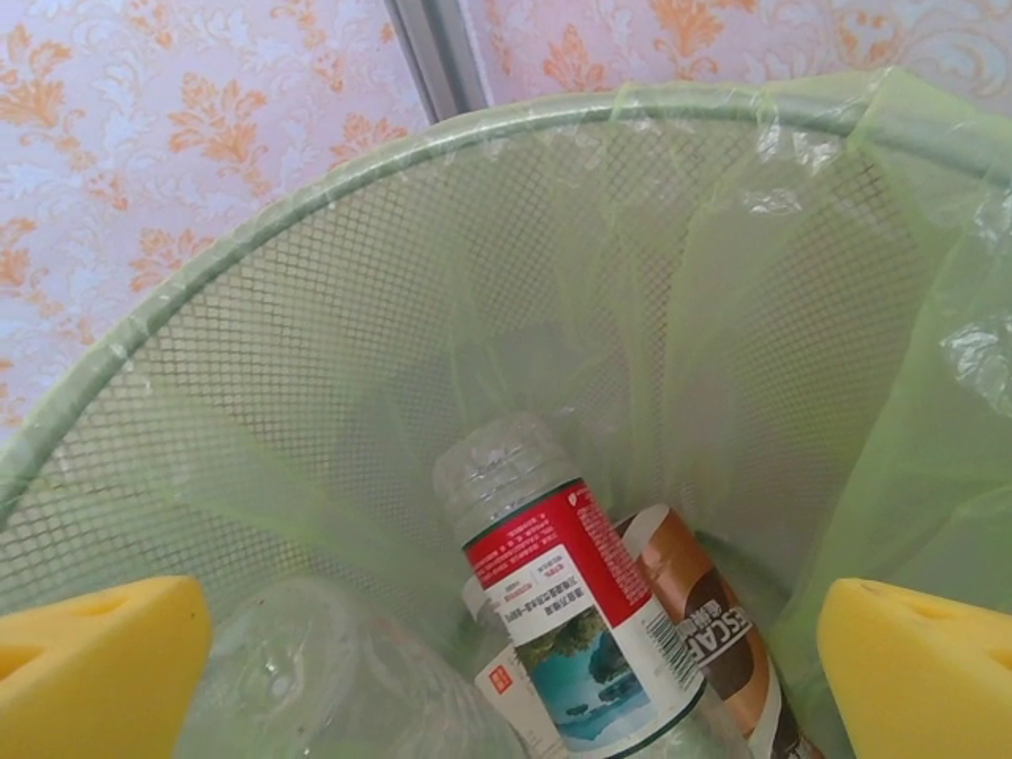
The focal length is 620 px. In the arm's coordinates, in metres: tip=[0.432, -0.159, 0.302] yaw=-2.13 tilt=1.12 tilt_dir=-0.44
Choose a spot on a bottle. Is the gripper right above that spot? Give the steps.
Bottle: pixel (620, 683)
Going straight down, the gripper lands at: (622, 738)
Gap right in the image ≈ 0.002 m
Gap up in the image ≈ 0.015 m
Image right, in the arm's axes = (cos(yaw), sin(yaw)) = (cos(-2.13), sin(-2.13)) = (-0.531, -0.848)
Image up, in the arm's axes = (-sin(yaw), cos(yaw)) = (0.848, -0.531)
Move = gap right × image right + gap up × image up = 0.002 × (-0.531, -0.848) + 0.015 × (0.848, -0.531) = (0.012, -0.010) m
Target = tip + move = (0.432, -0.159) + (0.012, -0.010) = (0.444, -0.169) m
Length of the move = √(0.012² + (-0.010)²) = 0.016 m
Lined up (within 0.02 m)? 0.016 < 0.02, so yes
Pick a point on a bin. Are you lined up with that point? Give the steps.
Bin: pixel (743, 288)
Going straight down, the gripper lands at: (622, 738)
Gap right in the image ≈ 0.059 m
Gap up in the image ≈ 0.109 m
Image right, in the arm's axes = (cos(yaw), sin(yaw)) = (cos(-2.13), sin(-2.13)) = (-0.531, -0.848)
Image up, in the arm's axes = (-sin(yaw), cos(yaw)) = (0.848, -0.531)
Move = gap right × image right + gap up × image up = 0.059 × (-0.531, -0.848) + 0.109 × (0.848, -0.531) = (0.061, -0.108) m
Target = tip + move = (0.432, -0.159) + (0.061, -0.108) = (0.493, -0.267) m
Length of the move = √(0.061² + (-0.108)²) = 0.124 m
Lined up (within 0.02 m)? 0.124 ≥ 0.02, so no
